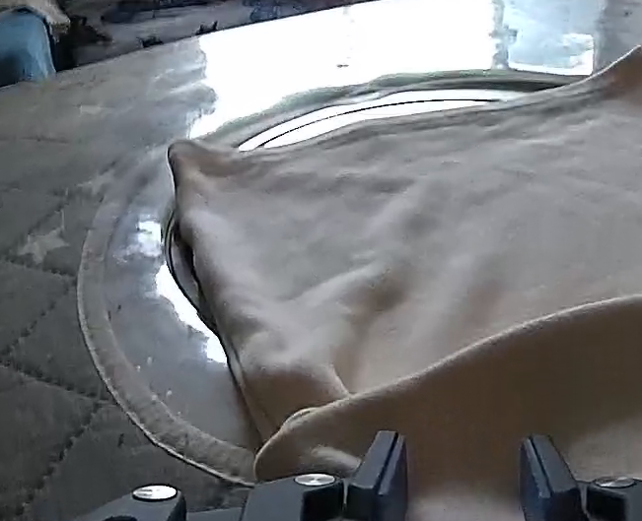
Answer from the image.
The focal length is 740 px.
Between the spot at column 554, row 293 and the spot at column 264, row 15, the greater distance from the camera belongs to the spot at column 264, row 15.
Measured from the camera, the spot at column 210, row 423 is 21.3 cm away.
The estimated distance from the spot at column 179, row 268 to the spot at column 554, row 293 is 14.4 cm.
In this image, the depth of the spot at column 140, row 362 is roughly 23.9 cm.
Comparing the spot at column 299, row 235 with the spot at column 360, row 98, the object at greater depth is the spot at column 360, row 98.
